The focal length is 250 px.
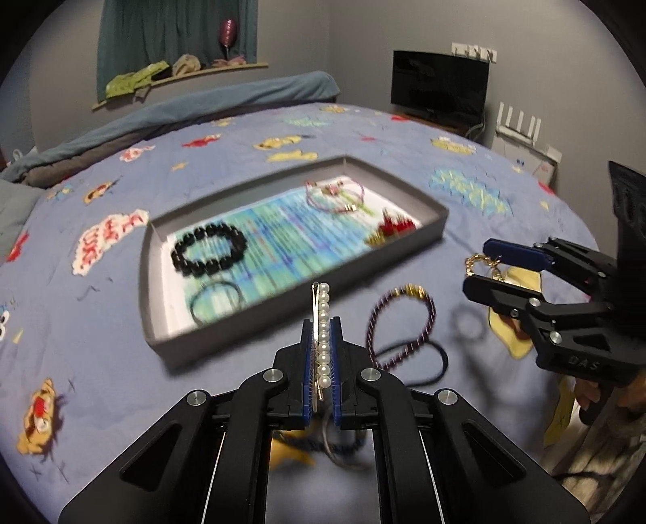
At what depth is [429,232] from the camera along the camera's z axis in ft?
0.75

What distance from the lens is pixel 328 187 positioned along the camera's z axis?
1.093 ft

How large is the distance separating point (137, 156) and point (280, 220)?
697 millimetres

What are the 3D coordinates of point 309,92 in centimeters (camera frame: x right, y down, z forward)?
(-6.7, -88.0, 102.8)

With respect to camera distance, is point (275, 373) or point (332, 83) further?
point (332, 83)

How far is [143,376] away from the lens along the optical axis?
144mm

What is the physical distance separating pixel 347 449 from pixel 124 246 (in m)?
0.34

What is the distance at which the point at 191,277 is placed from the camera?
0.722ft

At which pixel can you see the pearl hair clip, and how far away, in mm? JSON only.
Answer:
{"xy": [321, 329], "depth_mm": 122}

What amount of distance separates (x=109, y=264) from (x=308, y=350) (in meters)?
0.30

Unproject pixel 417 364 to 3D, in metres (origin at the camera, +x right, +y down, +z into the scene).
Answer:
(0.066, 0.068, 0.155)

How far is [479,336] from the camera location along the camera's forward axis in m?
0.17

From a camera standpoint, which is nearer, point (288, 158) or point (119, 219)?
point (119, 219)

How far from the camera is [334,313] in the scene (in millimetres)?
188

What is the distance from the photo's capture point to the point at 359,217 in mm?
283

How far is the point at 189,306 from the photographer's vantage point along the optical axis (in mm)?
194

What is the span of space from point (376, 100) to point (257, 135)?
1.56 meters

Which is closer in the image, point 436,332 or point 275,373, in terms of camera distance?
point 275,373
